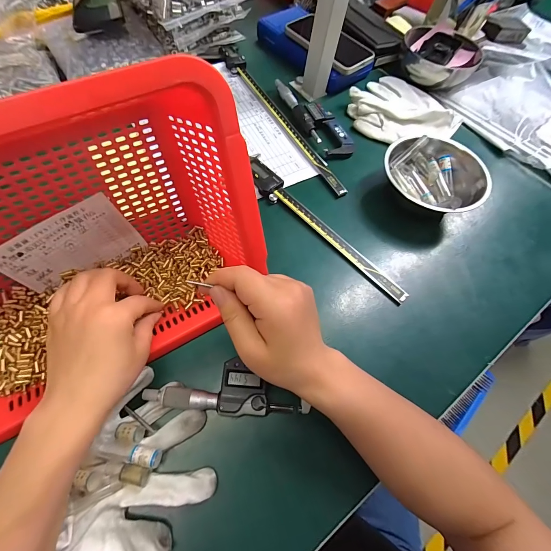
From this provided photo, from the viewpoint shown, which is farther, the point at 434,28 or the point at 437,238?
the point at 434,28

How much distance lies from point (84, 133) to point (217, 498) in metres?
0.341

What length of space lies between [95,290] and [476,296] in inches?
15.64

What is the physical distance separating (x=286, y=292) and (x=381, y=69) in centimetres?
56.3

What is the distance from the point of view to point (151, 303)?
0.269 metres

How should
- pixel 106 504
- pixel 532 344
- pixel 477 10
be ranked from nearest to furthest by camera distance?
pixel 106 504, pixel 477 10, pixel 532 344

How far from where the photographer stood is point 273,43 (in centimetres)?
53.4

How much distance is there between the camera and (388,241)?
0.387 m

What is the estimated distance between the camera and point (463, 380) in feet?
1.034

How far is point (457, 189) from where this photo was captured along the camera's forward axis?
0.432 m

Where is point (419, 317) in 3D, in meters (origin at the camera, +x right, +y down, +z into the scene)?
(0.159, 0.045, 0.340)

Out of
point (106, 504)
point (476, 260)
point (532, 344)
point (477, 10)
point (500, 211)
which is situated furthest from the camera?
point (532, 344)

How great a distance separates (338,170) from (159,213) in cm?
27.8

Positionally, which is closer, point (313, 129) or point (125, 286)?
point (125, 286)

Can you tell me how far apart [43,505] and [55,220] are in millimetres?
205

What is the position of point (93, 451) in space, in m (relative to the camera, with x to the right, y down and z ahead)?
(-0.158, 0.151, 0.252)

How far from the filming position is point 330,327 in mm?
337

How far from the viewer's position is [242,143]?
0.689ft

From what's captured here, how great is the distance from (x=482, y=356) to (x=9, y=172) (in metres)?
0.468

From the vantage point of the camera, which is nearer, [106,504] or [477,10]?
[106,504]

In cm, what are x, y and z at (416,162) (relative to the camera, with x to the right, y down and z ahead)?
(19.0, -15.6, 40.5)

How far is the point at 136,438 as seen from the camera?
250 mm

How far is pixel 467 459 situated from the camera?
9.67 inches
